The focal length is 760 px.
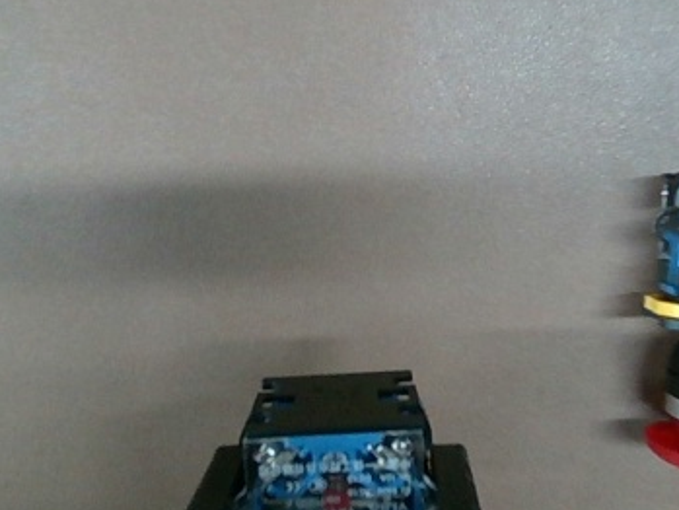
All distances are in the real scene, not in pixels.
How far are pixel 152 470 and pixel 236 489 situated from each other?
3.97 inches

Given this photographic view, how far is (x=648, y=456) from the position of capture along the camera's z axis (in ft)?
0.709

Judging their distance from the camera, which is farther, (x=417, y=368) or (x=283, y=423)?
(x=417, y=368)

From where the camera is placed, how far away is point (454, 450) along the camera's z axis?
15.7cm

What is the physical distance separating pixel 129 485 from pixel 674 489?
0.163m

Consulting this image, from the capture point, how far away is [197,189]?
221 mm

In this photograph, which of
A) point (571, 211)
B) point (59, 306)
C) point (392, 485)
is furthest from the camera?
point (59, 306)

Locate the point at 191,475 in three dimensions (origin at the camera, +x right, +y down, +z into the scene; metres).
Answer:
(-0.044, 0.067, 0.235)

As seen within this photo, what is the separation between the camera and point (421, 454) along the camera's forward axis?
13.7cm

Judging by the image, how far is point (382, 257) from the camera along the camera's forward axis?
0.217m

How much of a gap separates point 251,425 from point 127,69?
12.2 cm

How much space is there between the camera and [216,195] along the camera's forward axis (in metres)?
0.221

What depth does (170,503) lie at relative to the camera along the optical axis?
23.7 centimetres

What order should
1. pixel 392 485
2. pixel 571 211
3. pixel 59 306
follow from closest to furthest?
1. pixel 392 485
2. pixel 571 211
3. pixel 59 306

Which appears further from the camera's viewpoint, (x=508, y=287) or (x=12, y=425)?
(x=12, y=425)

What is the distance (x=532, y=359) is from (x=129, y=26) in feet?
0.492

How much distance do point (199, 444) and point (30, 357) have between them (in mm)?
58

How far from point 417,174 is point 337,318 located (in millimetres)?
48

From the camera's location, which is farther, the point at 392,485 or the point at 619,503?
the point at 619,503

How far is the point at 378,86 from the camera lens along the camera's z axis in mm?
210

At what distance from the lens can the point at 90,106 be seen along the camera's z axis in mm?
222

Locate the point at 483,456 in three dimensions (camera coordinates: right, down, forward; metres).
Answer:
(0.042, 0.059, 0.222)

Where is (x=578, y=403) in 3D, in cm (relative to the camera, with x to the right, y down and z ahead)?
(6.9, 4.3, 21.6)
